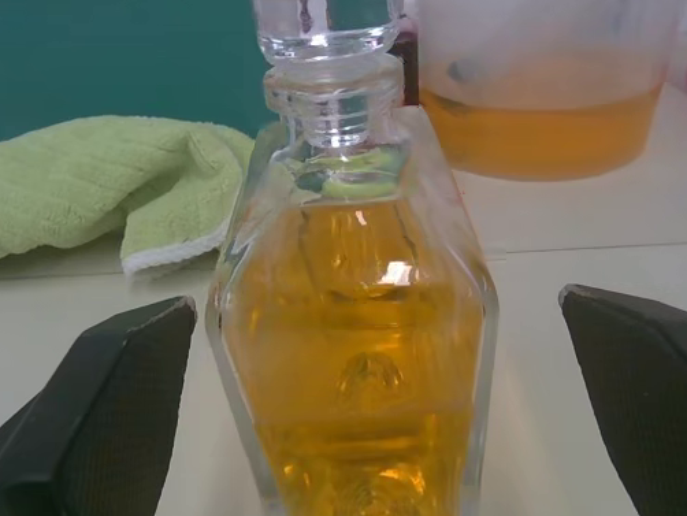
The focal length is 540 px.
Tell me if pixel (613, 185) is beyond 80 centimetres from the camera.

No.

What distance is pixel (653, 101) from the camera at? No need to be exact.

That's 35 centimetres.

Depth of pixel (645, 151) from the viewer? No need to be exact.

The depth is 37 centimetres.

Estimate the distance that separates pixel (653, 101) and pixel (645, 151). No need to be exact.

Straight line: 4 centimetres.

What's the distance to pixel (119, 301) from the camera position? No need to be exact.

Close to 28 centimetres.

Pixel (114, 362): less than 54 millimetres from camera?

No.

